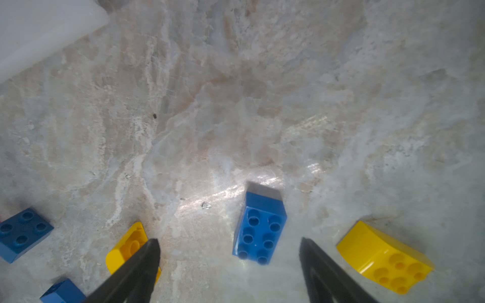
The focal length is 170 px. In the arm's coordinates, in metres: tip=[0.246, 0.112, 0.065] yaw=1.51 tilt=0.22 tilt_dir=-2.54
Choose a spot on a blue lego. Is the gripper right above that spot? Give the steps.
Blue lego: at (263, 216)
Where the gripper would land: (238, 193)
Offset right in the image ≈ 0.021 m
Offset up in the image ≈ -0.007 m
Image right, in the arm's axes = (cos(yaw), sin(yaw)) = (cos(1.51), sin(1.51)) = (0.061, 0.998)
Image up, in the arm's axes = (-sin(yaw), cos(yaw)) = (-0.998, 0.061)
Move = offset right × image right + offset up × image up = 0.021 × (0.061, 0.998) + (-0.007) × (-0.998, 0.061) = (0.008, 0.021) m
Goal = tip + move = (0.246, 0.112) + (0.008, 0.021) = (0.254, 0.133) m
Distance to move = √(0.008² + 0.021²) = 0.022 m
Lined up (within 0.02 m)? 0.022 ≥ 0.02, so no
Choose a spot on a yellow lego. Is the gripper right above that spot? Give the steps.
Yellow lego: at (384, 260)
Where the gripper would land: (238, 193)
Offset right in the image ≈ 0.114 m
Offset up in the image ≈ -0.036 m
Image right, in the arm's axes = (cos(yaw), sin(yaw)) = (cos(1.51), sin(1.51)) = (0.061, 0.998)
Image up, in the arm's axes = (-sin(yaw), cos(yaw)) = (-0.998, 0.061)
Move = offset right × image right + offset up × image up = 0.114 × (0.061, 0.998) + (-0.036) × (-0.998, 0.061) = (0.043, 0.112) m
Goal = tip + move = (0.246, 0.112) + (0.043, 0.112) = (0.289, 0.224) m
Distance to move = √(0.043² + 0.112²) = 0.120 m
Lined up (within 0.02 m)? 0.120 ≥ 0.02, so no
